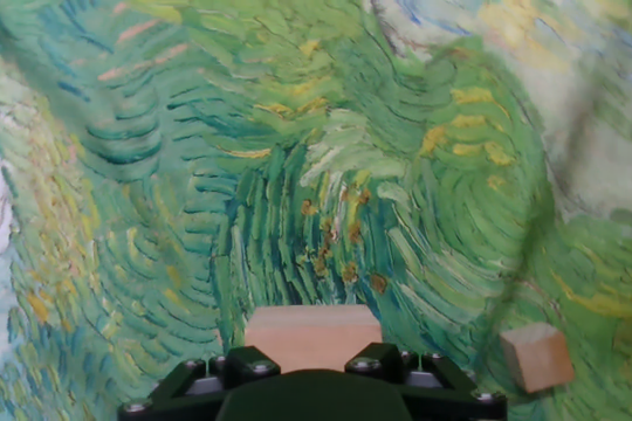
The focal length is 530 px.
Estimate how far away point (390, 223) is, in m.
0.35
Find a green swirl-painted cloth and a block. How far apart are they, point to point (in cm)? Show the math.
Green swirl-painted cloth: pixel (222, 157), depth ≈ 35.0 cm
Block: pixel (535, 349), depth ≈ 32.4 cm
Gap across the image ≈ 22.9 cm
Depth gap = 35.0 - 32.4 = 2.6 cm
Distance = sqrt(gap across the image^2 + depth gap^2) = sqrt(22.9^2 + 2.6^2) = 23.0 cm
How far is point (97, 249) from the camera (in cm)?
34.8
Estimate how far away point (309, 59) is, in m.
0.35
